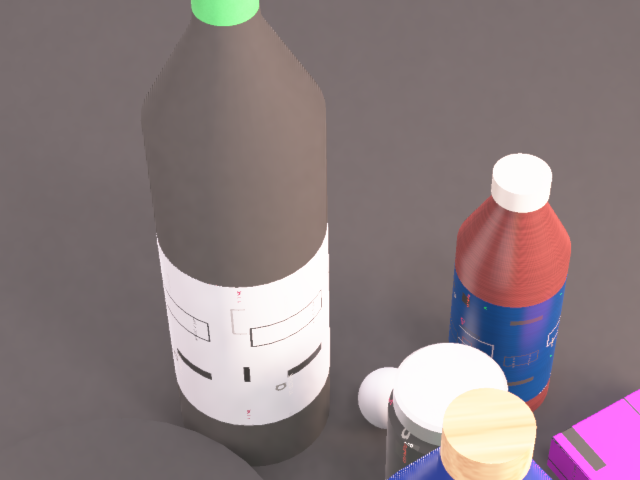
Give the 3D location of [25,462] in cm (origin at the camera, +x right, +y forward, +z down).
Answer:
(-16.5, 81.2, 12.4)

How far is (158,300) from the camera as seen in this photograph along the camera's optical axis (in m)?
0.916

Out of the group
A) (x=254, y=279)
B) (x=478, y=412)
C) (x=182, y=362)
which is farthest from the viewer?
(x=182, y=362)

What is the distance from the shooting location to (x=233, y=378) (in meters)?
0.770

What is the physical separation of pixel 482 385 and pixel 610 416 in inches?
4.97

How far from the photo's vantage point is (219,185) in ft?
2.180

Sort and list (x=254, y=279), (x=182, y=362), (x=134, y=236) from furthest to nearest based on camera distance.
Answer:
(x=134, y=236) > (x=182, y=362) > (x=254, y=279)

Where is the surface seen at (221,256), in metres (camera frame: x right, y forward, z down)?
(-0.047, 0.700, 0.008)

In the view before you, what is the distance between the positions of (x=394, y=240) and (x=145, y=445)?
0.745ft

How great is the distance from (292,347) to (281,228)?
0.093m

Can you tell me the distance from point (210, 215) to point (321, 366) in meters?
0.155

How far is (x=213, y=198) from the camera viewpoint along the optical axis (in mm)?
671

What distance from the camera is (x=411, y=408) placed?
71.4 cm

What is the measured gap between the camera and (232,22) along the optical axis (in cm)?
63.2

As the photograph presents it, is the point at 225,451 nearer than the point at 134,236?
Yes

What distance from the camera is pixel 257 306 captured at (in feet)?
2.387

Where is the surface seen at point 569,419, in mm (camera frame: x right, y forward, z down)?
(146, 849, 105)

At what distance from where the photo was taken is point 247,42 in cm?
64.2

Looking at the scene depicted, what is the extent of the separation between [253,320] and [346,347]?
16.3 centimetres

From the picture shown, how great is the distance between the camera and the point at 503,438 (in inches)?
18.24

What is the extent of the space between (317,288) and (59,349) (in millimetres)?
215

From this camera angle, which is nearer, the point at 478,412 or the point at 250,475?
the point at 478,412

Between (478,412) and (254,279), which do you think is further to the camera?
(254,279)
